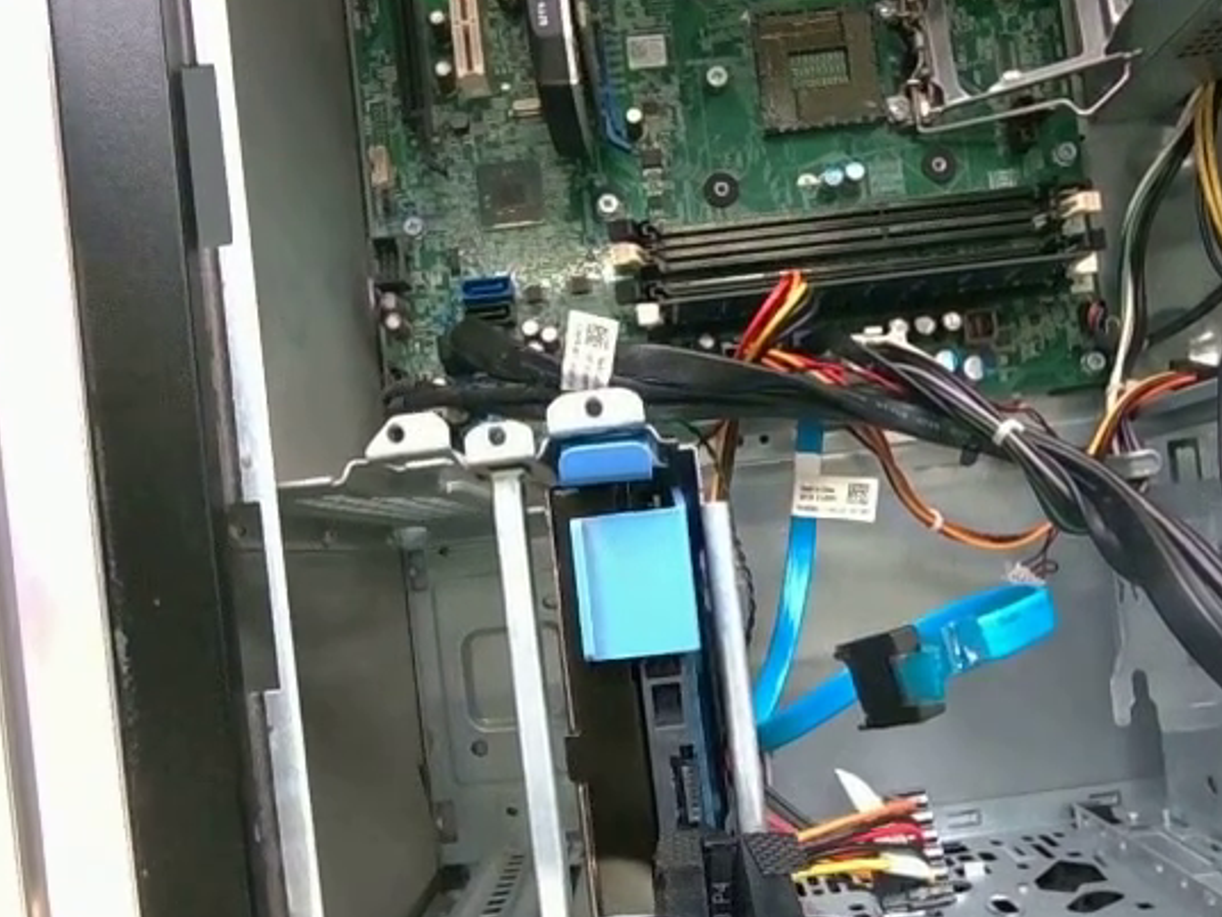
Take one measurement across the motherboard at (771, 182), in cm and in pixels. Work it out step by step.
Physical span ≈ 24.1 cm
Opposite edges: (368, 182), (1081, 182)
Span in pixels = 1081 - 368 = 713 px
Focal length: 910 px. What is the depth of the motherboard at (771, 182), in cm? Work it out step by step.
Depth = focal length · physical span / span in pixels = 910 · 24.1 / 713 = 30.8 cm
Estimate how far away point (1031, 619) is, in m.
0.19
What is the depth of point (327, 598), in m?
0.24
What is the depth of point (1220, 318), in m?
0.31
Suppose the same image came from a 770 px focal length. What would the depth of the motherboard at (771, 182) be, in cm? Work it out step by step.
Depth = focal length · physical span / span in pixels = 770 · 24.1 / 713 = 26.0 cm
